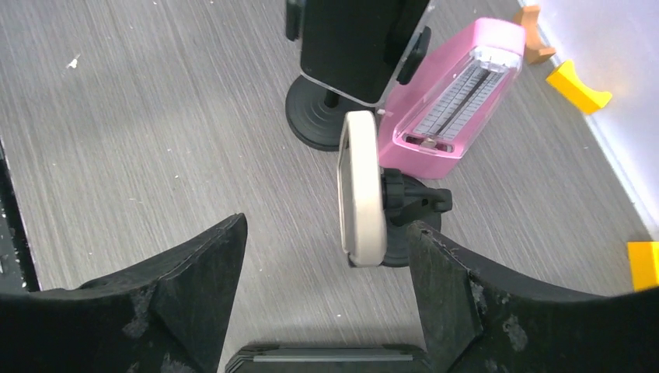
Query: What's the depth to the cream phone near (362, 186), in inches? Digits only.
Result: 6.0
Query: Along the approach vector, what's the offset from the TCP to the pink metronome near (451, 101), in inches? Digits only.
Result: 6.2
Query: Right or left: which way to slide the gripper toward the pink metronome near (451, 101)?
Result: right
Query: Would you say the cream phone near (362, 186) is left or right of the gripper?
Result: right
